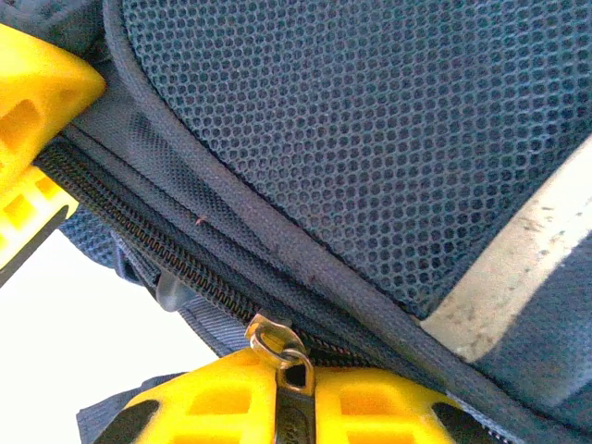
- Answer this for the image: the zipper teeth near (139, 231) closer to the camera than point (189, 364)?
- Yes
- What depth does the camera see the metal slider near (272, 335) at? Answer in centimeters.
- 7.9 cm
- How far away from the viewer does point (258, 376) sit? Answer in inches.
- 2.9 in
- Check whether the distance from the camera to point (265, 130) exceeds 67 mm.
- Yes
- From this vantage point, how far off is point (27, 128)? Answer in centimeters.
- 8.5 cm
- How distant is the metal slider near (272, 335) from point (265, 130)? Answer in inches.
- 1.8 in
